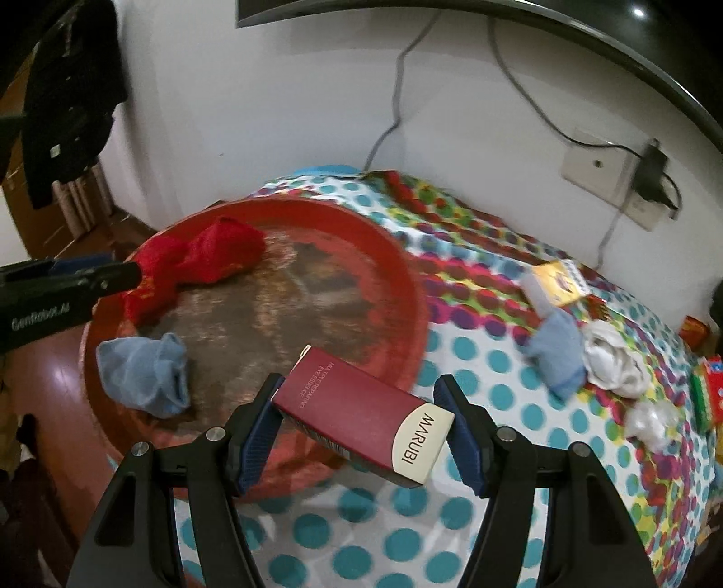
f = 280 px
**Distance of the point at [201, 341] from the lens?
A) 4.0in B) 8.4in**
B) 8.4in

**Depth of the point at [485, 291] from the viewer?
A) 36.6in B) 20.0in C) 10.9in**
C) 10.9in

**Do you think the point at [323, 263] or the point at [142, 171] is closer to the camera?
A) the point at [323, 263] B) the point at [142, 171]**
A) the point at [323, 263]

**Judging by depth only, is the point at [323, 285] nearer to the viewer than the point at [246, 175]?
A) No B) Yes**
B) Yes

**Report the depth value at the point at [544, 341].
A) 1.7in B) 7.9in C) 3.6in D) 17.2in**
B) 7.9in

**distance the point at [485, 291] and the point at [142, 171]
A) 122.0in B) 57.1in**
B) 57.1in

